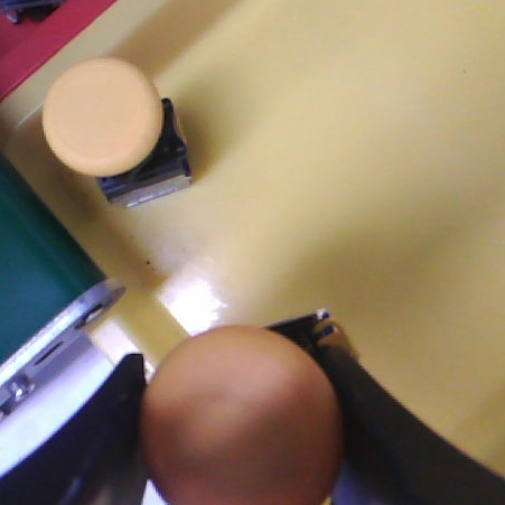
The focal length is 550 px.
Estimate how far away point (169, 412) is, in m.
0.092
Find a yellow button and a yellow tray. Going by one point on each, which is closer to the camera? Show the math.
Yellow button: pixel (103, 114), depth ≈ 17.7 cm
Yellow tray: pixel (390, 138), depth ≈ 24.9 cm
Comparison: 17.7 < 24.9
Answer: yellow button
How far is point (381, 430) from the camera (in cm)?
8.0
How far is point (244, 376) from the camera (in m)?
0.092
